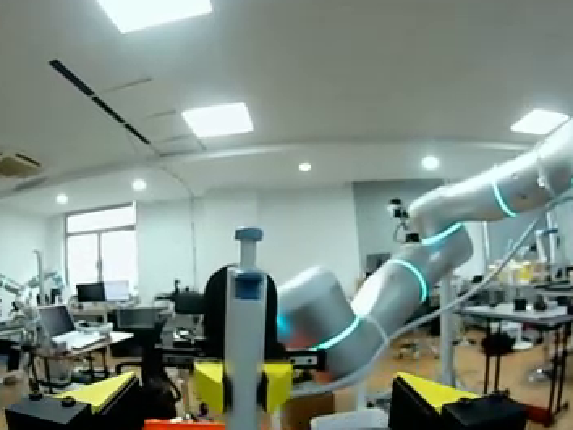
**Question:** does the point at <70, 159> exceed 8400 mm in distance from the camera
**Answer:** No

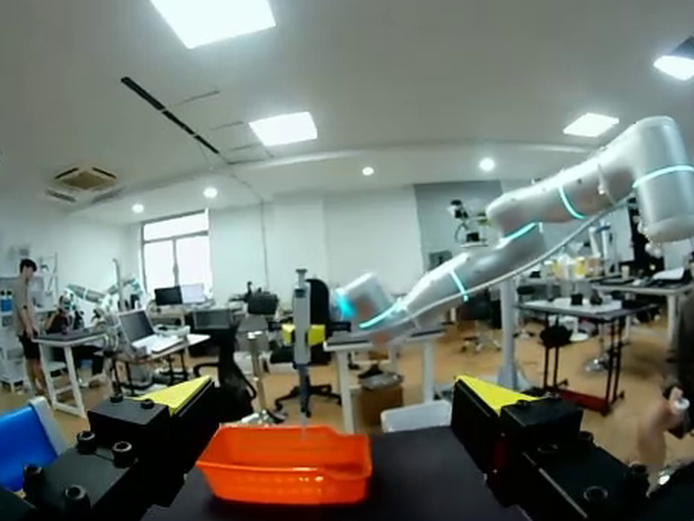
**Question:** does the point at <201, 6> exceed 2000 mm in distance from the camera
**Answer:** No

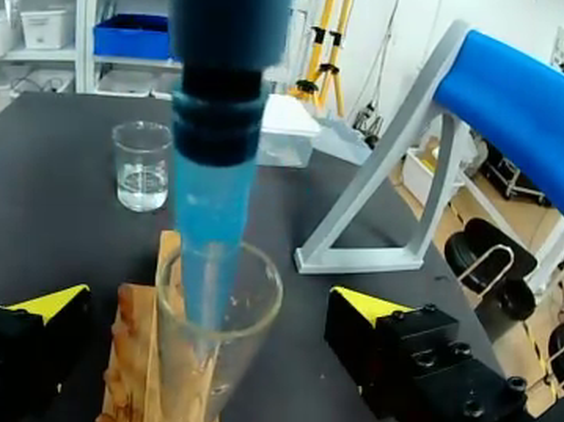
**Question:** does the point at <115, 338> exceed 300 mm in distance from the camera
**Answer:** No

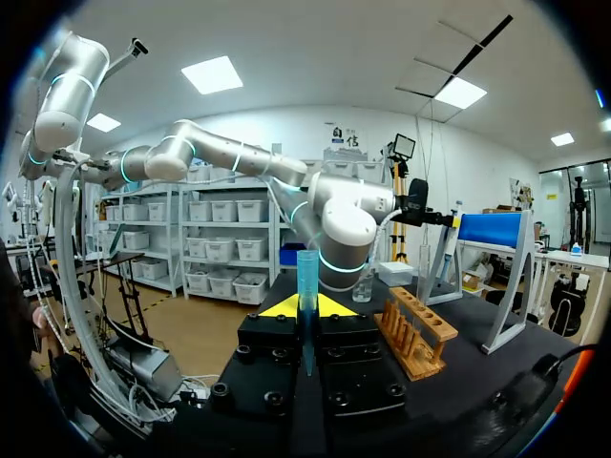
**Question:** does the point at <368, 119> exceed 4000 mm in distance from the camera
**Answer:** No

